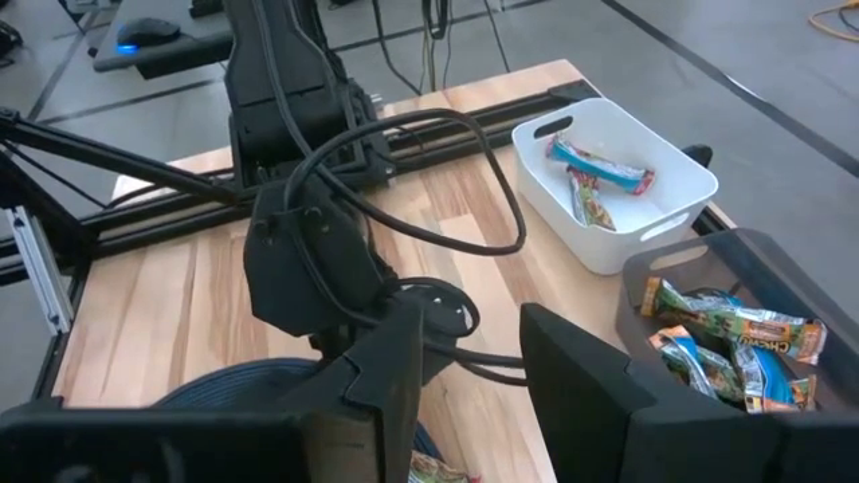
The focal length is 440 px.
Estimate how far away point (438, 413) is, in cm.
39.7
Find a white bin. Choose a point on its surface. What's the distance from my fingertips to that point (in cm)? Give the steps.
Where the fingertips would meet: at (474, 318), depth ≈ 10.9 cm
White bin: at (624, 145), depth ≈ 52.8 cm
Ahead = object depth - fingertip depth = 52.8 - 10.9 = 41.9 cm
Right of the fingertips ≈ 22.3 cm
Down from the fingertips ≈ -13.8 cm
Distance = sqrt(ahead^2 + right^2 + down^2) = sqrt(41.9^2 + 22.3^2 + (-13.8)^2) = 49.4 cm
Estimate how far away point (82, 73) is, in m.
2.94
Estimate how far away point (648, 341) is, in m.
0.37
